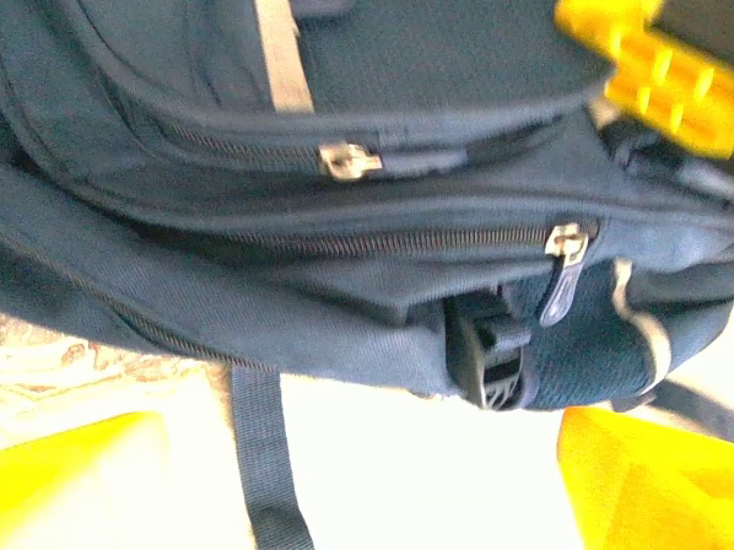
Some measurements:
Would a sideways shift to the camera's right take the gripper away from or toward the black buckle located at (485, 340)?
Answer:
Toward
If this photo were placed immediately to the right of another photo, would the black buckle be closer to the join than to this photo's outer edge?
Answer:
No
